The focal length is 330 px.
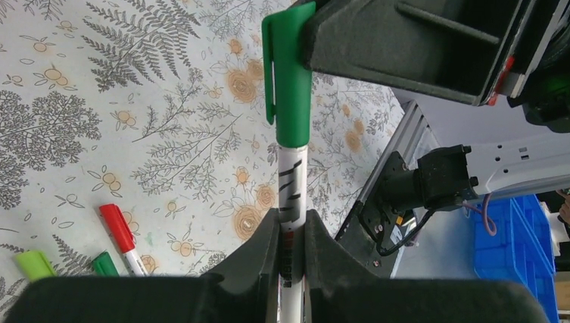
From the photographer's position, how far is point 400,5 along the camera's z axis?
0.098 meters

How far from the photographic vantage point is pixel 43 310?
32 mm

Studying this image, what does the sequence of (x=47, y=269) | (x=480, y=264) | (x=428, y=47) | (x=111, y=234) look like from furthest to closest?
(x=480, y=264) → (x=111, y=234) → (x=47, y=269) → (x=428, y=47)

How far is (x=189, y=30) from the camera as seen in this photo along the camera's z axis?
1.263ft

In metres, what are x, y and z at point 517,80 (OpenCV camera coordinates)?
(0.091, -0.031, 0.123)

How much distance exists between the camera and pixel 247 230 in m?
0.357

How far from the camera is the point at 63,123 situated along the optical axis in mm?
272

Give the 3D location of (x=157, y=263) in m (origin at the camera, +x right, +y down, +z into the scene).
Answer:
(-0.112, 0.089, 0.285)

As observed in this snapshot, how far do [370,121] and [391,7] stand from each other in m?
0.524

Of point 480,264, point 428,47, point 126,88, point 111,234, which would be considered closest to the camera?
point 428,47

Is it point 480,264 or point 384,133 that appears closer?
point 384,133

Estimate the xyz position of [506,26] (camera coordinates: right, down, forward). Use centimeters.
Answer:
(7.9, -4.8, 11.4)

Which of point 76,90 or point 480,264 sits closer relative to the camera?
point 76,90

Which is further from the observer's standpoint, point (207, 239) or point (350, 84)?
point (350, 84)

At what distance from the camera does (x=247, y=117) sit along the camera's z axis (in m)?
0.406

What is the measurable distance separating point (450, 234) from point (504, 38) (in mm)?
679

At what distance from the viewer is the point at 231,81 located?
0.405 meters

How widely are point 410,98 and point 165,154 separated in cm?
62.9

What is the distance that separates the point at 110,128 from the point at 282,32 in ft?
0.845

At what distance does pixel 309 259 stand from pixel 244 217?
0.278m

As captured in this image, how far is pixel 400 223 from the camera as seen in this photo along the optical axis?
558 mm

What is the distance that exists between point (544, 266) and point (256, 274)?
1090mm

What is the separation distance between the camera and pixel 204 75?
380 millimetres
